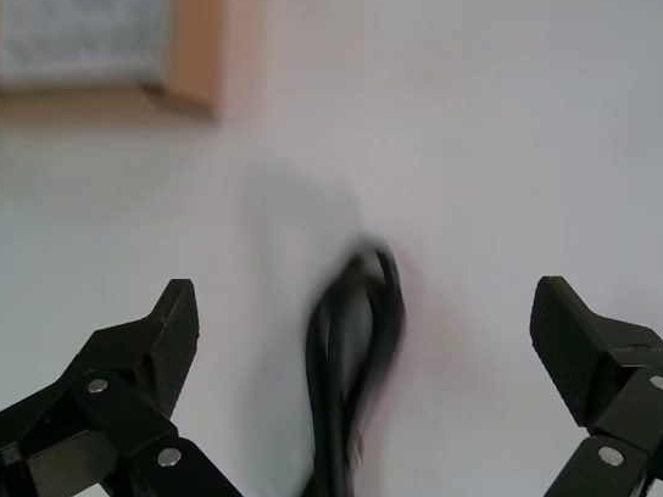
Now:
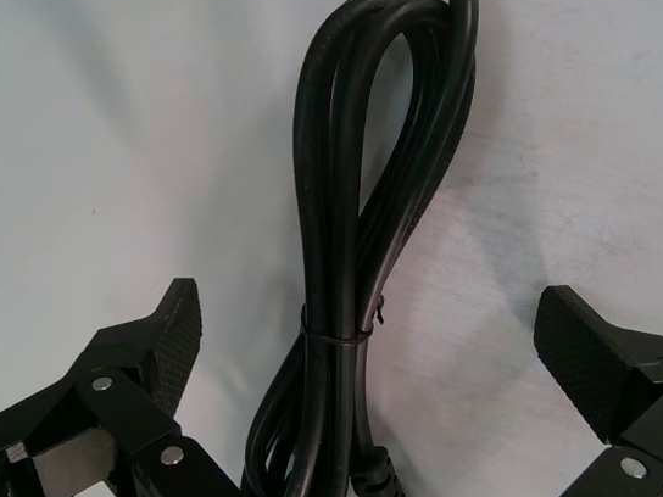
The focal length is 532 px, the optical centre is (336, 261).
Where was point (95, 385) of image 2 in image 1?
on the gripper
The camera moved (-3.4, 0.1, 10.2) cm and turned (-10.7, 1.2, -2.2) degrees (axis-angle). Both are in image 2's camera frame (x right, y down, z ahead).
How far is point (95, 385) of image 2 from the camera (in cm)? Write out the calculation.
Match in image 1: it moves with the camera, so can't triangulate
Depth ≈ 10.3 cm
